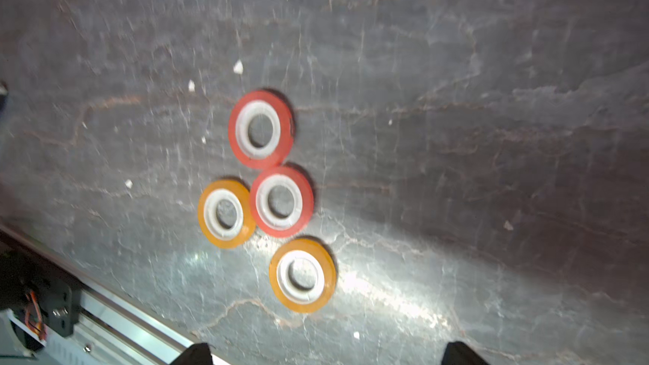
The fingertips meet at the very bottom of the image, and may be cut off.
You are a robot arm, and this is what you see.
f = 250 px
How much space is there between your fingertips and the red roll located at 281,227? Distance is 0.116 m.
